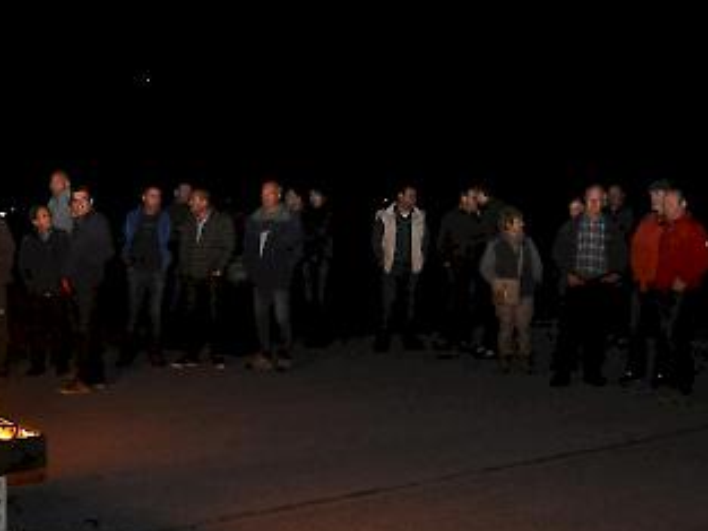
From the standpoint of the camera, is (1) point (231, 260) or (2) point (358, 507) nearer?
(2) point (358, 507)

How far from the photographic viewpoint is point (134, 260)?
583 inches

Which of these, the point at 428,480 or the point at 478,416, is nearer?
the point at 428,480

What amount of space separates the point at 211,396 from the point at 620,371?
191 inches

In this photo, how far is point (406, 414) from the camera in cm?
1177

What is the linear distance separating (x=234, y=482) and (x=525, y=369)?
6455 mm

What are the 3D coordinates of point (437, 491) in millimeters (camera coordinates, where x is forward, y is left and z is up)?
(8704, -562, -1522)

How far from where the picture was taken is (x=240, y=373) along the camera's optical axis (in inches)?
560

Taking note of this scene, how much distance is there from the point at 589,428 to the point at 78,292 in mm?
5649

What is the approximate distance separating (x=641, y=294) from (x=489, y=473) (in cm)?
486

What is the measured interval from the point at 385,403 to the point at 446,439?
6.11ft

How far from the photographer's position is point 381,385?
44.5 feet

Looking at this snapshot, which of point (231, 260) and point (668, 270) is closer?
point (668, 270)

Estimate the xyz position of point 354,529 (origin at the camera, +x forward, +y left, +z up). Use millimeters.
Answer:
(7649, 1, -1567)

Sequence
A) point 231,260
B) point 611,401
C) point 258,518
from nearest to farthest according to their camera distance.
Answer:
point 258,518
point 611,401
point 231,260

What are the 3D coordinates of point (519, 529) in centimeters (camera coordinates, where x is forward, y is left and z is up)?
(769, -98, -157)

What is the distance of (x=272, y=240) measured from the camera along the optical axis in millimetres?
14559

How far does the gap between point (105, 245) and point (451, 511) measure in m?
6.76

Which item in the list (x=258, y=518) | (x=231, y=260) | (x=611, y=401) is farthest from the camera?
(x=231, y=260)

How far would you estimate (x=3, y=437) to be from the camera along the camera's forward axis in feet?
22.6

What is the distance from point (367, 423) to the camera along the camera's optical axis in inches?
444

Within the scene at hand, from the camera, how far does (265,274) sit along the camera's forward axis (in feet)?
47.7

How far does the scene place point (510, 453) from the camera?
395 inches
